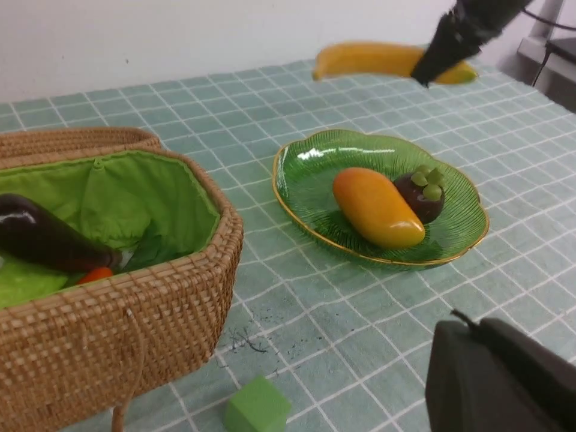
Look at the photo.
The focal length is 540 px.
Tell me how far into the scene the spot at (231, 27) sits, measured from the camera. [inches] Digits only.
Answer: 32.7
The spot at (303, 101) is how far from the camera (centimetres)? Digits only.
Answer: 84.5
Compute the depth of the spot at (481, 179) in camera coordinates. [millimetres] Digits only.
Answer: 753
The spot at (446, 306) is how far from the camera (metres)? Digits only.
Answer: 0.558
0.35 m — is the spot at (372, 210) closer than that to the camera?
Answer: No.
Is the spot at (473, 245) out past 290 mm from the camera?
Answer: Yes.
